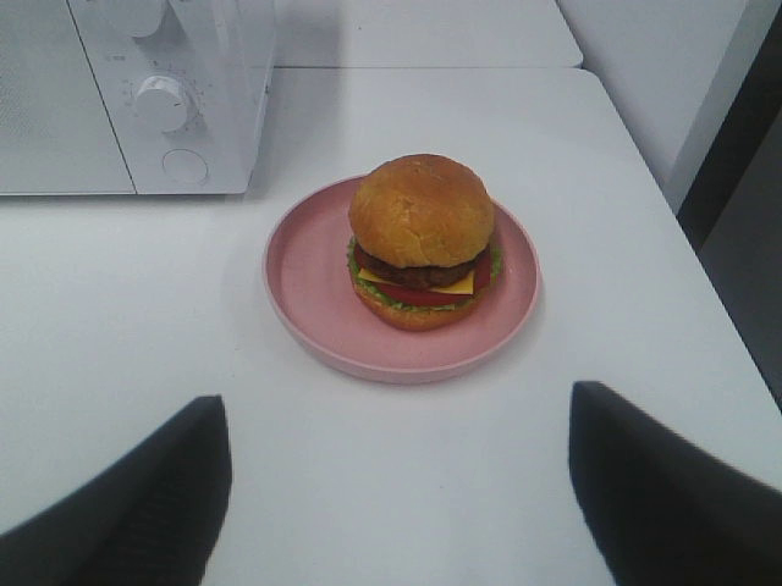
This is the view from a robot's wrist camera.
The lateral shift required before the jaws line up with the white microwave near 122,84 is 7.3 in to the left.
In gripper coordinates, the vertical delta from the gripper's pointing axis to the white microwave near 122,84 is 1.5 in up.
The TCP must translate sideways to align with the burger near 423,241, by 1.0 in to the right.
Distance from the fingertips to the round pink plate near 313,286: 13.6 in.
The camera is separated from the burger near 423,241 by 15.4 in.
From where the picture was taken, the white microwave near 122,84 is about 17.5 in away.
